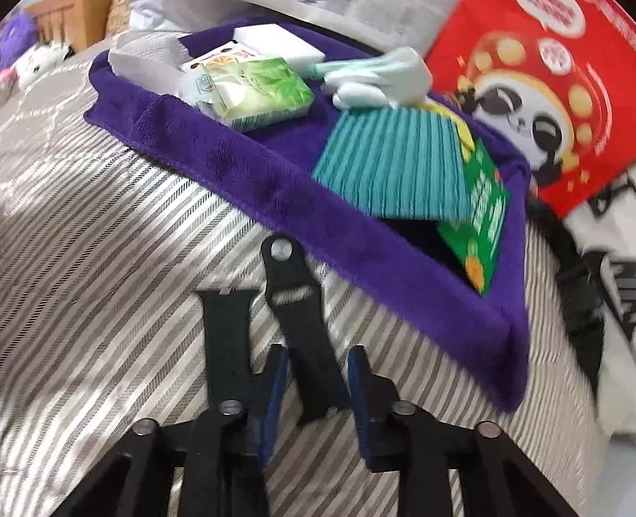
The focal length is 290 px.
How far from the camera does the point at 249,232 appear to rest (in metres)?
0.151

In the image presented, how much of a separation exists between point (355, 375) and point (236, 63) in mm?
218

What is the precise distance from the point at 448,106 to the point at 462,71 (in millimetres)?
44

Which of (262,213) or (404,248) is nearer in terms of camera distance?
(404,248)

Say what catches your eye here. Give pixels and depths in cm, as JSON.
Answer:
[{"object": "purple towel", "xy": [311, 197], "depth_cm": 13.1}]

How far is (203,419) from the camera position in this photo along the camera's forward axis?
0.067 metres

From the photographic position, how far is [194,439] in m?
0.058

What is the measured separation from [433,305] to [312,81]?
0.744ft

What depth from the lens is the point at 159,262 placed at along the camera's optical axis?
13.1cm

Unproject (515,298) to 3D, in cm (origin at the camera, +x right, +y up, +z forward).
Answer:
(11.3, -2.0, 13.4)

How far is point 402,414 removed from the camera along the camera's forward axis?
7.1cm

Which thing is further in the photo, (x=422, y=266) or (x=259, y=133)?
(x=259, y=133)

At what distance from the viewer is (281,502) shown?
93mm

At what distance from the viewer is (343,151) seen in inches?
6.55

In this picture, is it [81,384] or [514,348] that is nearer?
[81,384]

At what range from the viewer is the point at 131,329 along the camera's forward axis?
0.112m

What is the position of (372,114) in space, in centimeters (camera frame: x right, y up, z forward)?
(3.9, 10.4, 18.5)

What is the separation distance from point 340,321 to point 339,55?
0.270 meters
